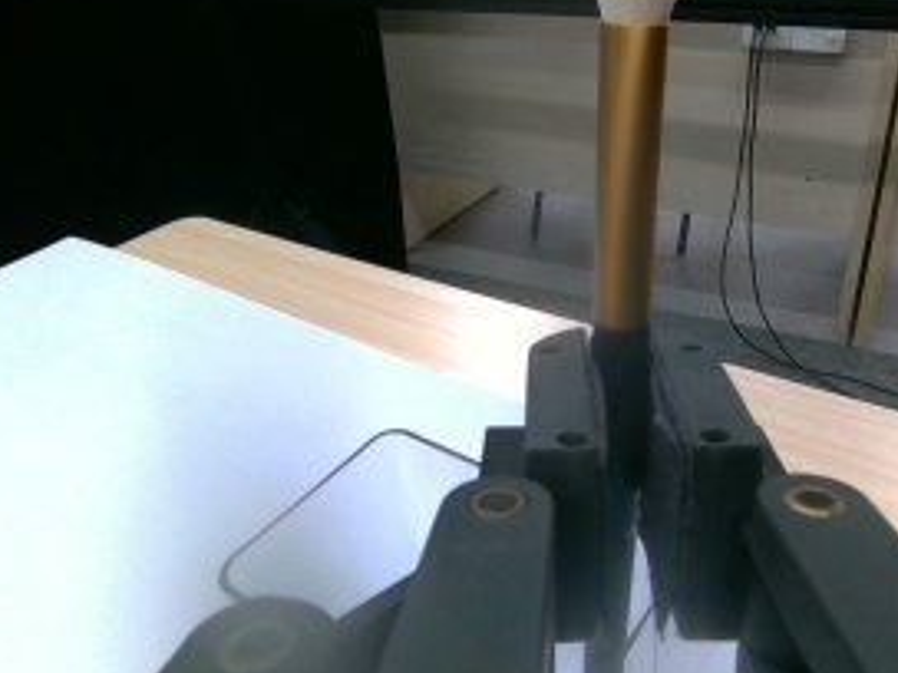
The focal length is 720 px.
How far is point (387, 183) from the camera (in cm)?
138.9
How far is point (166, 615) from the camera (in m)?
0.276
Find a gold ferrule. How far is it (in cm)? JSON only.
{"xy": [619, 206], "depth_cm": 7.9}
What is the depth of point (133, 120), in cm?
124.2
